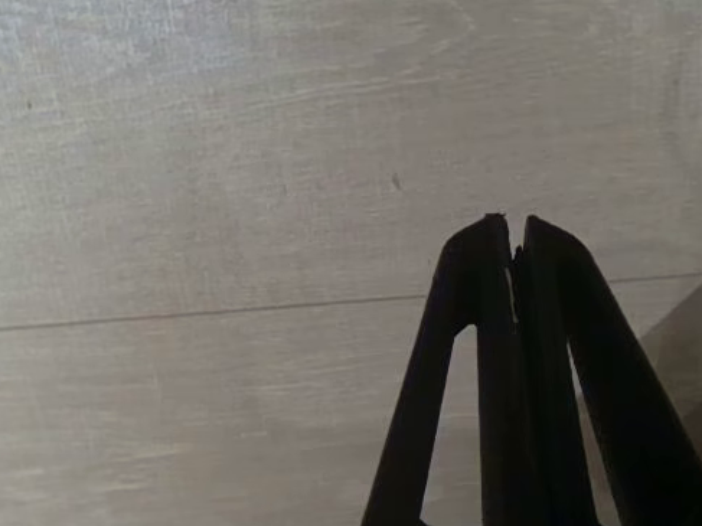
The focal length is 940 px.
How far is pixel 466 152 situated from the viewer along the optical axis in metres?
0.465

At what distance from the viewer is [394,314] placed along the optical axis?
0.502 meters

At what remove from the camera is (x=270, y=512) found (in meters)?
0.559

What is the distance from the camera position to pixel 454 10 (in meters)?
0.440

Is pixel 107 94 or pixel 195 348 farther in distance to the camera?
pixel 195 348

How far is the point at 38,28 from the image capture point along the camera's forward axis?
0.463 metres

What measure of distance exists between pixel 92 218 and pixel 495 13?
9.00 inches

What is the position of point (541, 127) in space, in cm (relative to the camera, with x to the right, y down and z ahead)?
(9.5, -6.7, 45.7)

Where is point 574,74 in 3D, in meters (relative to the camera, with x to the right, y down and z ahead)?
(0.108, -0.091, 0.446)

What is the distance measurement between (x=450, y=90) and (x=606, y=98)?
0.076m

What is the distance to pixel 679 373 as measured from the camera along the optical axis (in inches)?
19.70

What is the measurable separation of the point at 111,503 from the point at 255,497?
87 millimetres

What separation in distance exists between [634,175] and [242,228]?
201 mm

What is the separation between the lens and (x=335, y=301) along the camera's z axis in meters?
0.503

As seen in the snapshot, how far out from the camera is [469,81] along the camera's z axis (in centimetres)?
45.2

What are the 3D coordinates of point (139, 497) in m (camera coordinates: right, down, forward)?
(-0.123, 0.139, 0.564)

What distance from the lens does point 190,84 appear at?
1.529 feet

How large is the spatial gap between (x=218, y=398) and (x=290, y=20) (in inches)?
8.35

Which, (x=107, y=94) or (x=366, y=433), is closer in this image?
(x=107, y=94)

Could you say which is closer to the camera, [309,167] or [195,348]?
[309,167]

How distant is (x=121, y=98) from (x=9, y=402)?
19.4cm
